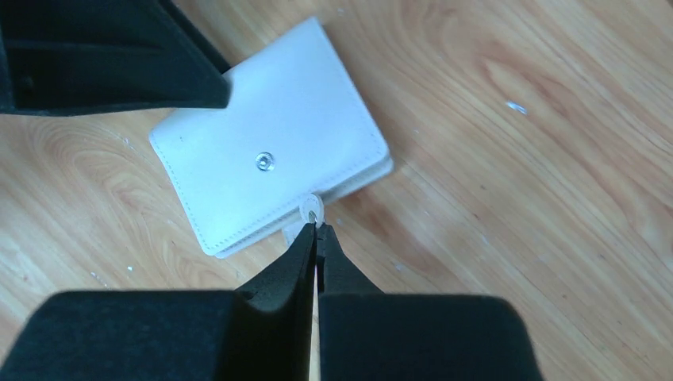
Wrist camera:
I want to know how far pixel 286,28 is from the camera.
About 17.0 cm
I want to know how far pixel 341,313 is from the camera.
About 3.2 cm
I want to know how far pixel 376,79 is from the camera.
About 16.8 cm
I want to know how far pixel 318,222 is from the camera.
About 14.4 cm
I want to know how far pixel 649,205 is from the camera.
About 16.0 cm
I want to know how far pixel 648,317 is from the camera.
About 16.9 cm
